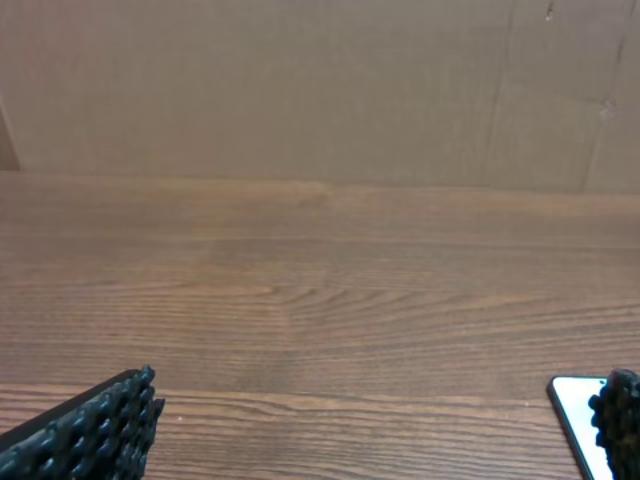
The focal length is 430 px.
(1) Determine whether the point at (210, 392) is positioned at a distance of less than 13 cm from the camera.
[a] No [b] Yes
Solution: [a]
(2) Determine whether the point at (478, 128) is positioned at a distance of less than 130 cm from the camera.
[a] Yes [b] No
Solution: [a]
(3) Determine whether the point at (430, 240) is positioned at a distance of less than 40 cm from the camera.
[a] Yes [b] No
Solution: [b]
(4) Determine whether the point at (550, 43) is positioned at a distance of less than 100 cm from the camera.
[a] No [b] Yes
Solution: [b]
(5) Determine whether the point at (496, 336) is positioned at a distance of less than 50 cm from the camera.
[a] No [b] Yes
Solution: [b]
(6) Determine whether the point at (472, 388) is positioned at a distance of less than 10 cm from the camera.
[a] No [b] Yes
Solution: [a]
